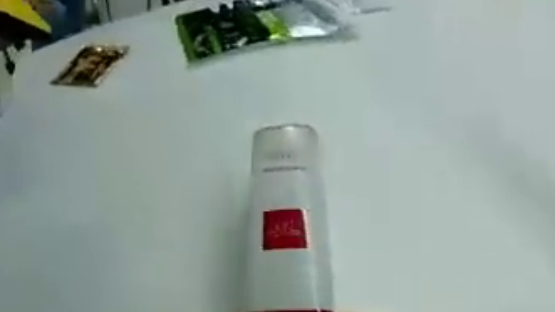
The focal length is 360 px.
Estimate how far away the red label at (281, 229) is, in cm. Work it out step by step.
Physical span ≈ 1.5 cm
Edges: (263, 230), (306, 228)
Apparent span = sqrt((306 - 263)^2 + (230 - 228)^2) = 43 px
Depth = focal length * physical span / apparent span = 360 * 1.5 / 43 = 12.6 cm
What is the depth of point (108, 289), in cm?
14.5
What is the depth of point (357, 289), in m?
0.149
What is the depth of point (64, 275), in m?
0.147
